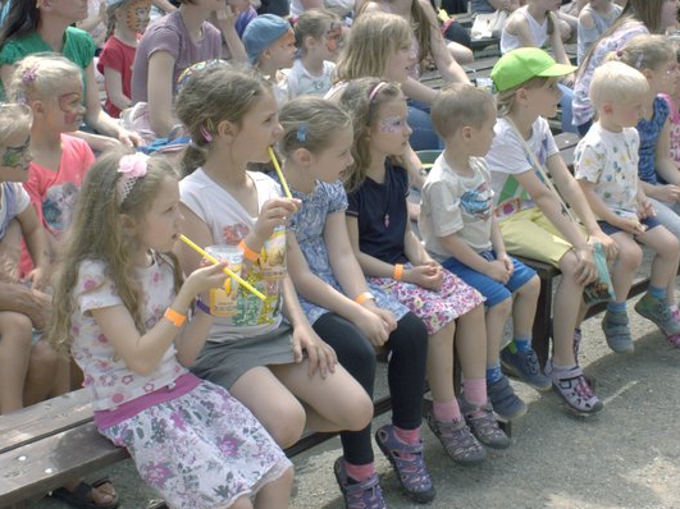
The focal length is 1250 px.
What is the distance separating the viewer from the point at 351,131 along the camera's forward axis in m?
3.99

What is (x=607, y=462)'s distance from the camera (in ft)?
14.9

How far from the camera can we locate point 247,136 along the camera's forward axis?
375 cm

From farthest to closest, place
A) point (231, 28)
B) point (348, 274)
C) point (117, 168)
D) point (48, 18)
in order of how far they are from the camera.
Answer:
point (231, 28), point (48, 18), point (348, 274), point (117, 168)

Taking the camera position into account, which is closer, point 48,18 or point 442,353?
point 442,353

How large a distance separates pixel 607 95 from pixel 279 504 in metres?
2.57

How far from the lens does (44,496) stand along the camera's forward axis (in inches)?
164

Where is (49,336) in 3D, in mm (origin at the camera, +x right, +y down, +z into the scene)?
(-800, 226, 3489)

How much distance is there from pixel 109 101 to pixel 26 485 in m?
3.53

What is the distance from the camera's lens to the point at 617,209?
5.31 m

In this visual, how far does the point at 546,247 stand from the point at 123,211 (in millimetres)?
2161

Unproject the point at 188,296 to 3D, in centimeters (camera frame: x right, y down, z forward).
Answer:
(-39, 11, 327)

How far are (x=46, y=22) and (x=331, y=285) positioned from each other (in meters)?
1.98

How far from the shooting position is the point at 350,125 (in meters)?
3.97

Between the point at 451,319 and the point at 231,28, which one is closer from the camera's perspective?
the point at 451,319

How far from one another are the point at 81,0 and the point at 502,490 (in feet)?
8.83

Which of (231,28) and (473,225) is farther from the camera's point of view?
(231,28)

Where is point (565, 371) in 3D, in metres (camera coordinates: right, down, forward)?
(0.90, 0.47, 4.95)

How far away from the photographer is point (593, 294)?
5130 mm

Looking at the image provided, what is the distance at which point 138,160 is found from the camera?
3.32m

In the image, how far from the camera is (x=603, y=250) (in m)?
5.07

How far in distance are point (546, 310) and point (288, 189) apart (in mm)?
1505

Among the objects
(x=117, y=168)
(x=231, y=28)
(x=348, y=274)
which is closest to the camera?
(x=117, y=168)
